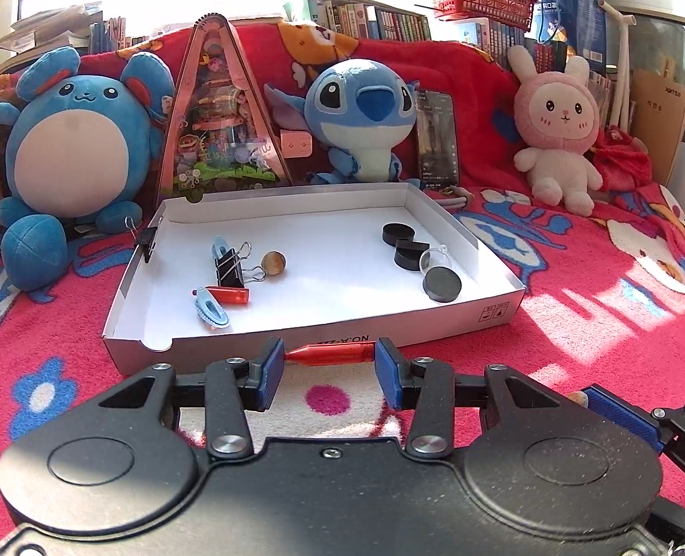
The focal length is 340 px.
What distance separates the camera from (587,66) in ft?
1.404

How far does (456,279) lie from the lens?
0.280 metres

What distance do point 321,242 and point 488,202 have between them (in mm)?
283

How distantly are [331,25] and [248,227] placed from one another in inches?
14.87

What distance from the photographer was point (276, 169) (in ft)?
1.268

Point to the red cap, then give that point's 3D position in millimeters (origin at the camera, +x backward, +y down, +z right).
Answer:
(331, 355), at (-154, 35, -5)

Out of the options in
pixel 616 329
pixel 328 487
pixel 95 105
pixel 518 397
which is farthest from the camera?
pixel 95 105

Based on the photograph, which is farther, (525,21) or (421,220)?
(525,21)

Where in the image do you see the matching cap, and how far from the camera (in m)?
(228, 295), 0.248 m

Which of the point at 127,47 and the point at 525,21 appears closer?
the point at 127,47

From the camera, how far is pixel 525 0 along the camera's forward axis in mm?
428

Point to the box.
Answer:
(224, 354)

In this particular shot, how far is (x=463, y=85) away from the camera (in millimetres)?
472

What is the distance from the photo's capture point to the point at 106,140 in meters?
0.281

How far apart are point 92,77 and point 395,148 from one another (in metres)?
0.436

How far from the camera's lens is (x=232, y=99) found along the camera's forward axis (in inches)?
13.46

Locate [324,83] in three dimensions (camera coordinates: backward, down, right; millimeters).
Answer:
(-361, -232, -20)

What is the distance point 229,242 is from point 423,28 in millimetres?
500

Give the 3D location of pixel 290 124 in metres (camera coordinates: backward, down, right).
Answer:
(-0.408, -0.199, -0.067)

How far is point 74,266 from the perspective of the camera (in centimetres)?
27.8
